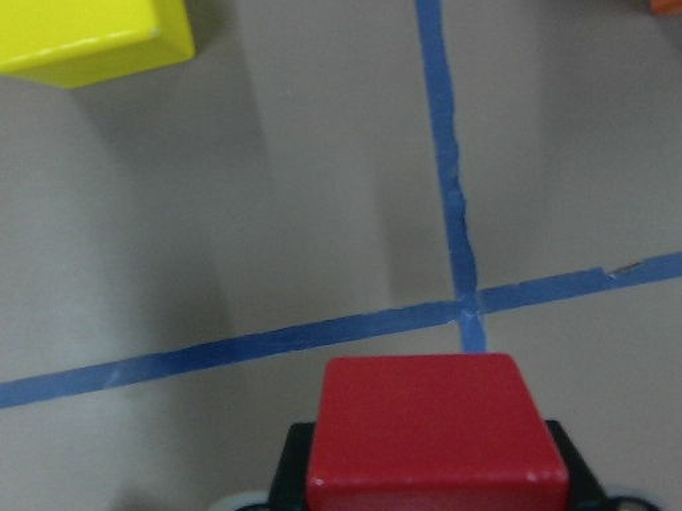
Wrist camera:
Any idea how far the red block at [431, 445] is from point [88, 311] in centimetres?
15

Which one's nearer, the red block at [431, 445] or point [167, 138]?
red block at [431, 445]

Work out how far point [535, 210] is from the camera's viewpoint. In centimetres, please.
22

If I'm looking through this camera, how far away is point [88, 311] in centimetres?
23

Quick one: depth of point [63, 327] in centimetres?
23

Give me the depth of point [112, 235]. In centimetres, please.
22

